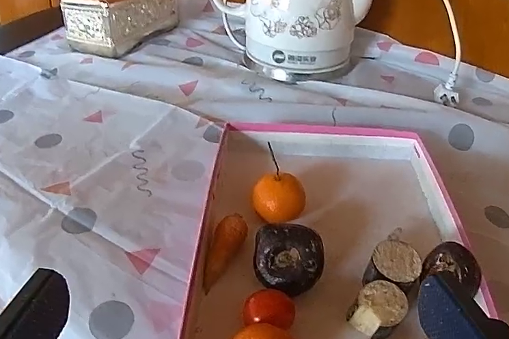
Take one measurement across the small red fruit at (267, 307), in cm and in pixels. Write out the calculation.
Real size ≈ 3.1 cm
Edge pixels: (243, 305), (295, 311)
Apparent size = √((295 - 243)² + (311 - 305)²) = 52 px
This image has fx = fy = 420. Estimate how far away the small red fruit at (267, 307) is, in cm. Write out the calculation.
Depth = focal length · real size / apparent size = 420 · 3.1 / 52 = 25.0 cm
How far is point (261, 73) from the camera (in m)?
0.559
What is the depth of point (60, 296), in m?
0.101
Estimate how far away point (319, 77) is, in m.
0.541
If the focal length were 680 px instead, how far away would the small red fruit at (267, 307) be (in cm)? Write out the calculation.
Depth = focal length · real size / apparent size = 680 · 3.1 / 52 = 40.5 cm
